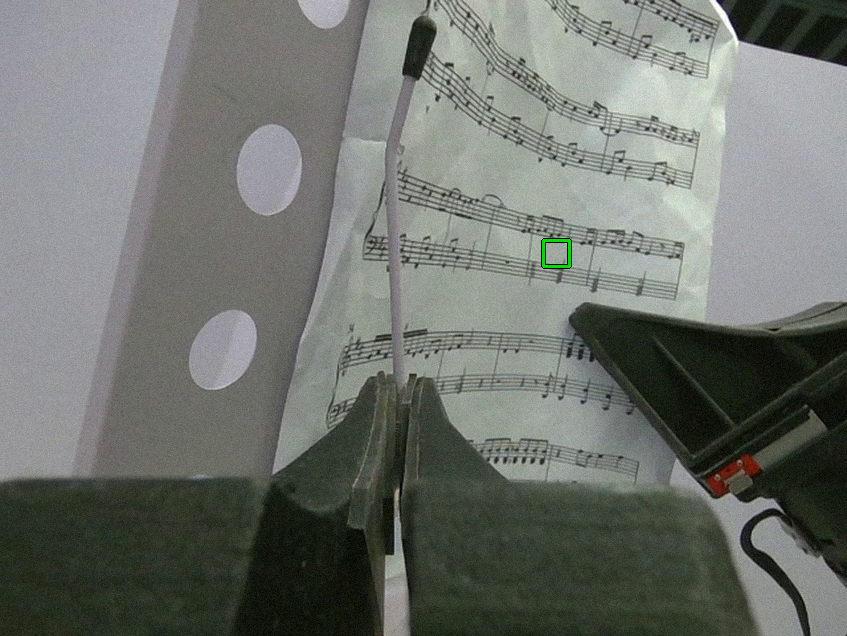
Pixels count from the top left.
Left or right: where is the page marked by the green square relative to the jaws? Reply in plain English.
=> Right, as far as I can tell.
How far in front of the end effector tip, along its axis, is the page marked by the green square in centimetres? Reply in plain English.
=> 8.8 cm.
